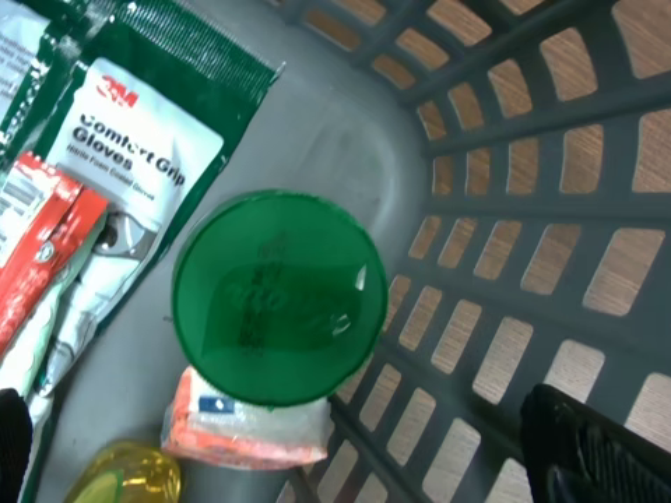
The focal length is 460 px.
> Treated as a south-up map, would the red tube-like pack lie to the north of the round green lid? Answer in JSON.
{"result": "no"}
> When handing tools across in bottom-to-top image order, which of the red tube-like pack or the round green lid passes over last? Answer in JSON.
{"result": "the red tube-like pack"}
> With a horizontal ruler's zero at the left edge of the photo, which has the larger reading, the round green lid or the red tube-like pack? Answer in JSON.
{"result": "the round green lid"}
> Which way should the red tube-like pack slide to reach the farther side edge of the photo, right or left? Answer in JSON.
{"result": "right"}
